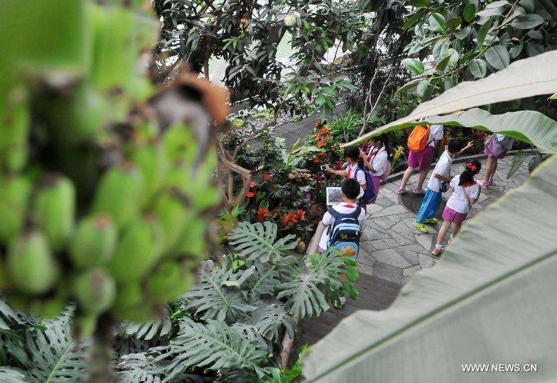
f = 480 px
farther from lens, the spot at (7,224) or the blue backpack @ (345,232) ... the blue backpack @ (345,232)
the spot at (159,164) distance from lens ... 1.39m
estimated depth of the spot at (42,133) ... 1.35m
measured distance the spot at (42,133) to the blue backpack @ (345,232) ... 3.36m
the spot at (128,212) depth estimate ... 1.38m
the spot at (128,212) / the spot at (159,164) distance ... 0.16m
